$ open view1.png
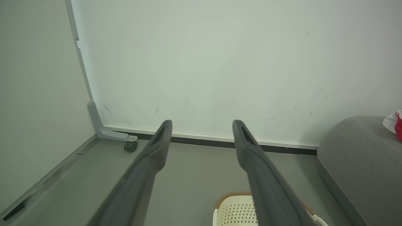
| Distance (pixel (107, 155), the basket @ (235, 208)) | 24.7in |
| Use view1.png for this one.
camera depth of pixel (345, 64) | 23.6in |
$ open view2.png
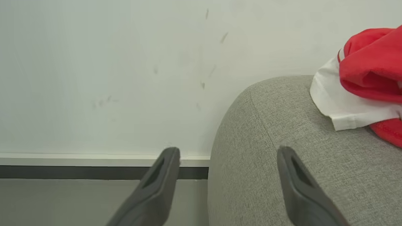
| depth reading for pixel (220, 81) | 18.9in |
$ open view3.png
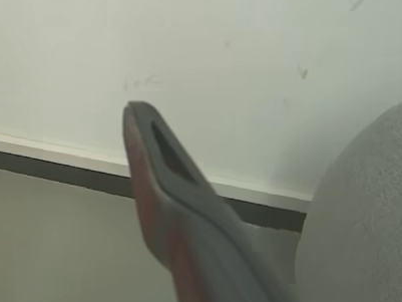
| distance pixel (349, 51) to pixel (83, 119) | 13.5in |
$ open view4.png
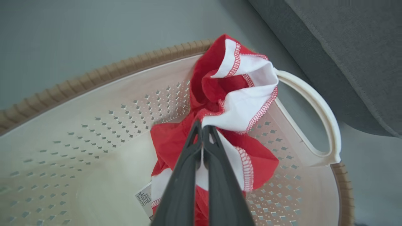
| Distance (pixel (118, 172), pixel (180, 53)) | 7.8in |
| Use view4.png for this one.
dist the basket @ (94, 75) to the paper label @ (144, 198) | 7.6in |
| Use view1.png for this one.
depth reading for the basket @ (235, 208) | 19.4in |
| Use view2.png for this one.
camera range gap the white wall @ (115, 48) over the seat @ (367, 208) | 12.7in |
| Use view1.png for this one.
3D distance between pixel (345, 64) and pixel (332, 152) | 14.6in |
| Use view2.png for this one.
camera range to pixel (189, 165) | 22.0in |
